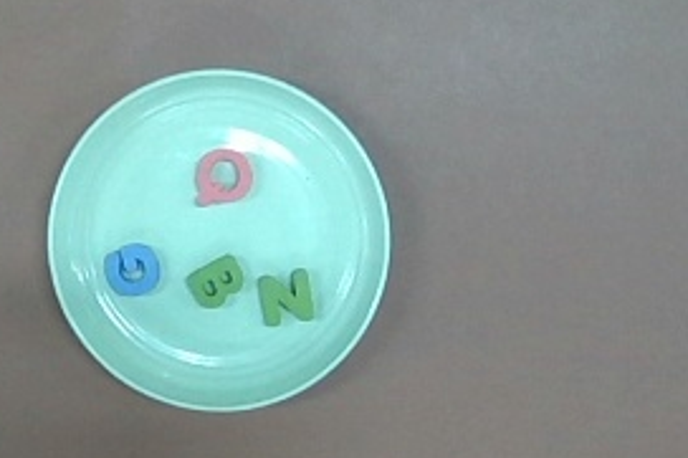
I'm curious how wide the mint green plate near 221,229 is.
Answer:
around 0.197 metres
